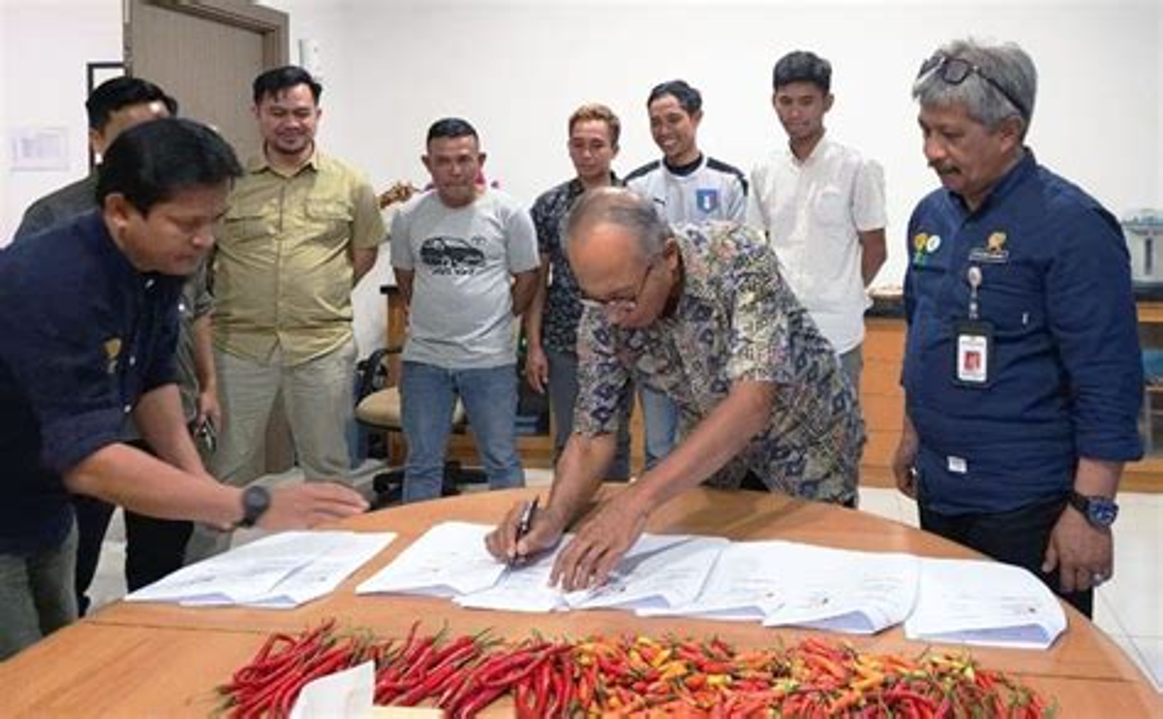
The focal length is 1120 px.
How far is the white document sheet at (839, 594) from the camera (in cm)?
155.0
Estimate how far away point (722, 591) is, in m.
1.58
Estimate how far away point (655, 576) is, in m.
1.64
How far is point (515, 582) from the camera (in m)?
1.58
